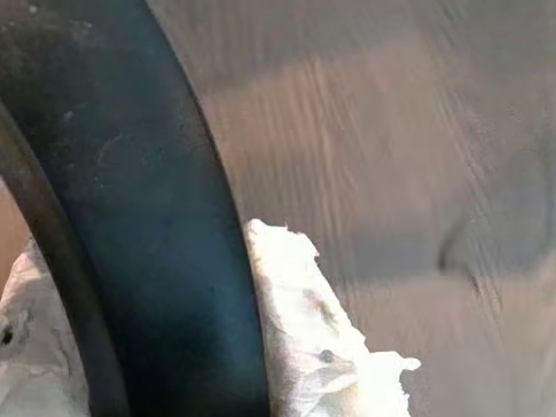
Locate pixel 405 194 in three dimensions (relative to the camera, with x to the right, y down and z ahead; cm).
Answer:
(11.4, -1.1, 75.1)

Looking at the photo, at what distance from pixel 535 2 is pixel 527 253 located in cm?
22.5

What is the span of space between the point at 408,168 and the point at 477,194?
68 millimetres

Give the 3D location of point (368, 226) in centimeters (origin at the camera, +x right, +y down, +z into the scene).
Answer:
(8.2, 1.9, 75.0)

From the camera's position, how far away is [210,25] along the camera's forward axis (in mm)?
719

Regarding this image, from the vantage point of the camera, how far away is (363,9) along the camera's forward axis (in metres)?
0.718

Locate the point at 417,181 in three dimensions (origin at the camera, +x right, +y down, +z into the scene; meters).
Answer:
(0.125, -0.023, 0.749)

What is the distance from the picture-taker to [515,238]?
761 millimetres

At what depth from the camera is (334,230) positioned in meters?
0.749

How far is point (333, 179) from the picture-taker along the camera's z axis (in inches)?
29.34

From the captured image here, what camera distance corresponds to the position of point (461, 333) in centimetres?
76.3

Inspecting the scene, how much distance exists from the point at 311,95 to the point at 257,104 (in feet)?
0.164

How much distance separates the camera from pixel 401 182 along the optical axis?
74.9cm

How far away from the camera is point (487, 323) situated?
76.4 cm

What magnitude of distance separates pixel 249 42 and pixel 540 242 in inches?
13.01

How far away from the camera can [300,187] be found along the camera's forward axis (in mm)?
747

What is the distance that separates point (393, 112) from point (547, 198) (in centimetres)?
16.3
